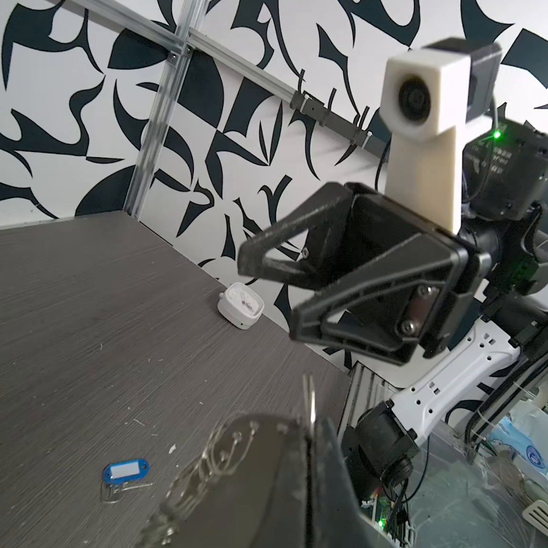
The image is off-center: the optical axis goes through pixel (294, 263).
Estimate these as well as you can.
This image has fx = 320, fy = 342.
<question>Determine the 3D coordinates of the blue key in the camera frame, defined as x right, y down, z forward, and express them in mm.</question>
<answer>(-214, 240, 381)</answer>
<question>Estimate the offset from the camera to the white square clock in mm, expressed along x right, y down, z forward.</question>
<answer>(-145, 105, 704)</answer>
